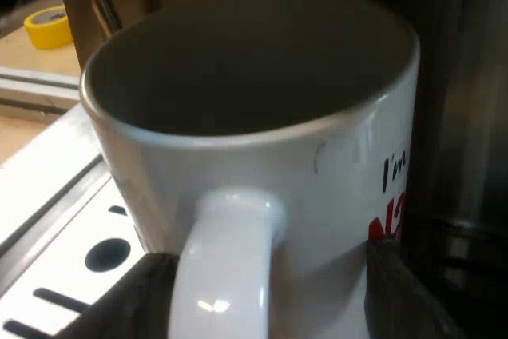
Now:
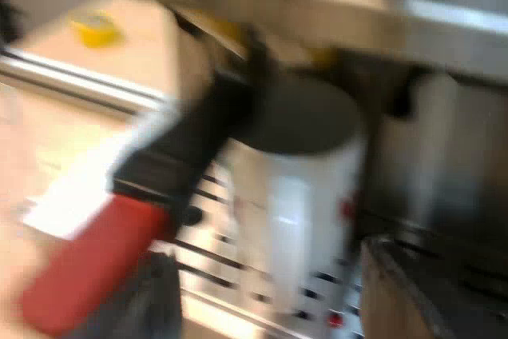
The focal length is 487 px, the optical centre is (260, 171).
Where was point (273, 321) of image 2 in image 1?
out of view
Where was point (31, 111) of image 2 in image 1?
out of view
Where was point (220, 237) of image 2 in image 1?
hidden
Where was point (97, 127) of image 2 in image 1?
[28, 139]
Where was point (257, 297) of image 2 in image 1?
out of view
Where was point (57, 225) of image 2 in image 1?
out of view
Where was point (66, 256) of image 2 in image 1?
out of view
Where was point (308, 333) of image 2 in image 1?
out of view
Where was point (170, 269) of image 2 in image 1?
on the gripper
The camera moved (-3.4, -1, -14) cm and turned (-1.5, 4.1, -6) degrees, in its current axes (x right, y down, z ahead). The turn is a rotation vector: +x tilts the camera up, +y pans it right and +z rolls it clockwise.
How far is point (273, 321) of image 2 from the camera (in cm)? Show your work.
In image 1: out of view, so can't triangulate
Estimated depth ≈ 28.7 cm
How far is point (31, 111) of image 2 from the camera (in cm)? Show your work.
In image 1: out of view, so can't triangulate
Estimated depth ≈ 53.2 cm
